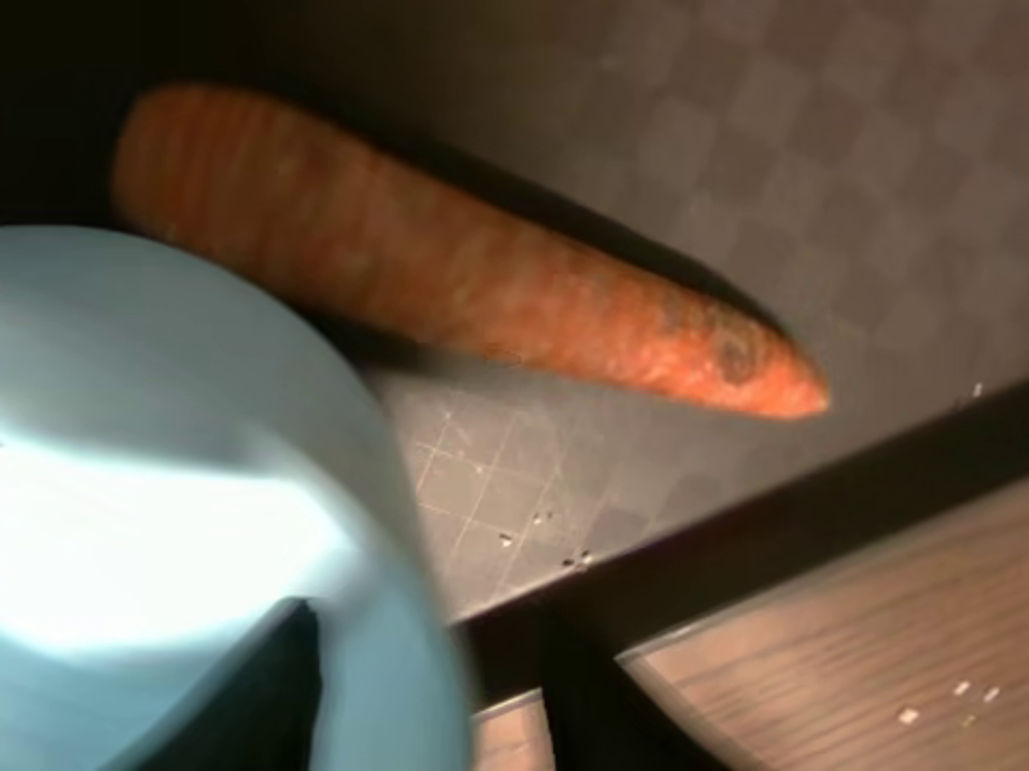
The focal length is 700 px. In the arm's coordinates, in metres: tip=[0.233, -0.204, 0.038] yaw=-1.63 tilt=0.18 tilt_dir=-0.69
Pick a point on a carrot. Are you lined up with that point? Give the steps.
Carrot: pixel (247, 180)
Where the gripper would land: (394, 494)
Error right in the image ≈ -0.023 m
Error up in the image ≈ 0.059 m
Image right, in the arm's axes = (cos(yaw), sin(yaw)) = (cos(-1.63), sin(-1.63)) = (-0.059, -0.998)
Image up, in the arm's axes = (-sin(yaw), cos(yaw)) = (0.998, -0.059)
Move = error right × image right + error up × image up = -0.023 × (-0.059, -0.998) + 0.059 × (0.998, -0.059) = (0.060, 0.019) m
New position = tip + move = (0.233, -0.204) + (0.060, 0.019) = (0.293, -0.185) m
Length of the move = √(0.060² + 0.019²) = 0.063 m
Lined up (within 0.02 m)? 0.063 ≥ 0.02, so no
